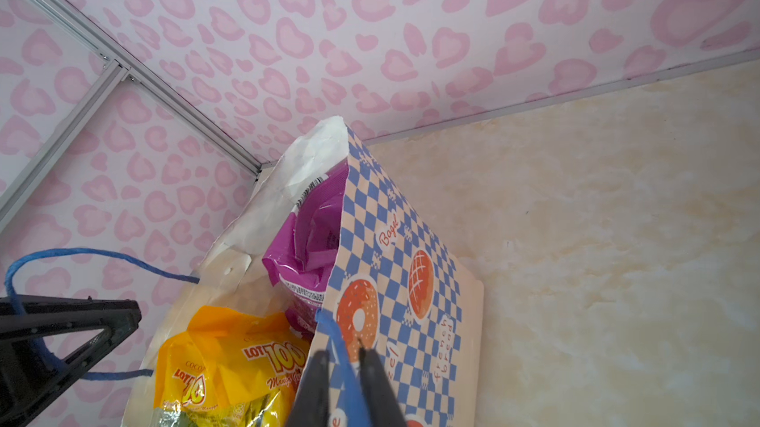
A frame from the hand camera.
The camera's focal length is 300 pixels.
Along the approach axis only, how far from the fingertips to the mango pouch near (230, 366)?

8.4 centimeters

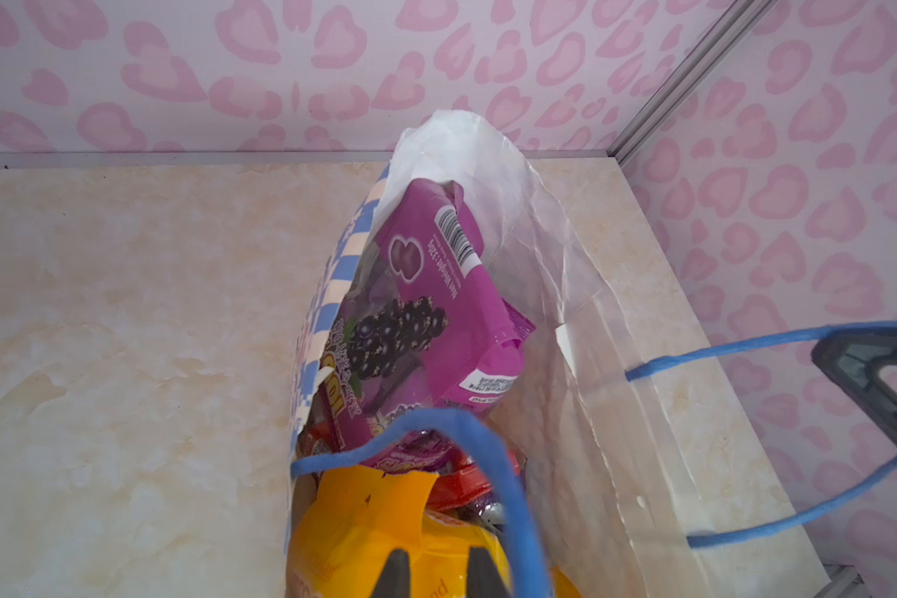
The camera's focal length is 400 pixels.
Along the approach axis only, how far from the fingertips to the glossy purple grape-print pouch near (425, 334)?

12.1 centimeters

